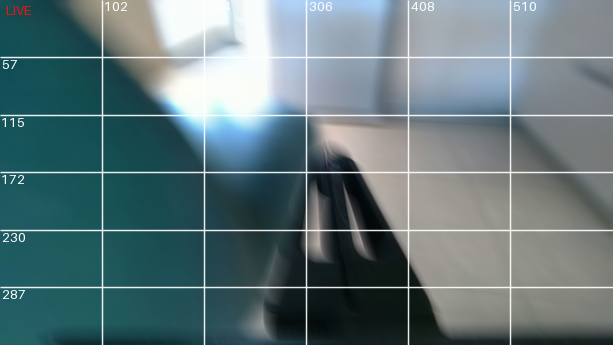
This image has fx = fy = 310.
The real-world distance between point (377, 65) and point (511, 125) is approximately 0.87 m.
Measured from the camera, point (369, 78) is 1.72 m away.
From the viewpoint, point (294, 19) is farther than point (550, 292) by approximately 0.77 m.
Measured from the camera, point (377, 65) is 1.68 m away.
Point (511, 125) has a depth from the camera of 1.79 m.
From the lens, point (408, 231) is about 1.10 m away.
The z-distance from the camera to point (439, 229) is 1.11 m.
